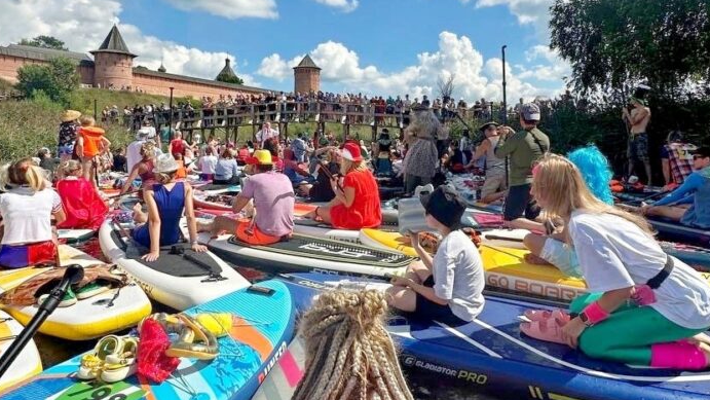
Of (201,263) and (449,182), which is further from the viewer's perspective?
(449,182)

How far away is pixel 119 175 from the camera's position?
16.2m

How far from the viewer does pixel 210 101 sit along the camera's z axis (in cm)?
3114

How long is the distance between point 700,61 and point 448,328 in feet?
41.6

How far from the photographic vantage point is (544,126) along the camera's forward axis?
691 inches

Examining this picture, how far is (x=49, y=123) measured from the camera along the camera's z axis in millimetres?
26103

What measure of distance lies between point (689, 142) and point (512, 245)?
804 cm

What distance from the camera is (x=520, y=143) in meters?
7.19

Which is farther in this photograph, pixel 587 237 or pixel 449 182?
pixel 449 182

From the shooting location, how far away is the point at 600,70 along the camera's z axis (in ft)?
54.4

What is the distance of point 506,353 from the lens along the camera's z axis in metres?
3.82

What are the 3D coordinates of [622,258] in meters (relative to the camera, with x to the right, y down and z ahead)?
(1.50, 0.33, 3.18)

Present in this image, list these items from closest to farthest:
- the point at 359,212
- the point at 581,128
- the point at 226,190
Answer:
the point at 359,212, the point at 226,190, the point at 581,128

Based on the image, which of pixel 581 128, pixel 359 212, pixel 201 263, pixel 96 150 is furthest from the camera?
pixel 581 128

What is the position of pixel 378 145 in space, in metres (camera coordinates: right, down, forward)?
(0.60, -1.37, 14.32)

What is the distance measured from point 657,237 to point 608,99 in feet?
31.6

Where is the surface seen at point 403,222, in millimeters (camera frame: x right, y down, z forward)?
(476, 224, 5572)

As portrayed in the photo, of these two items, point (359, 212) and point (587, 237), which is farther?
point (359, 212)

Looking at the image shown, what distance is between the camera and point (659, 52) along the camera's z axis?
45.8ft

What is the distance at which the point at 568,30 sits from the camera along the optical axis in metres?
16.8

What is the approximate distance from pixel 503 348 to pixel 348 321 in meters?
2.52

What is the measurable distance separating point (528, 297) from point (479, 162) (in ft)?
30.2

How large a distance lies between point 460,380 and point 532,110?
425cm
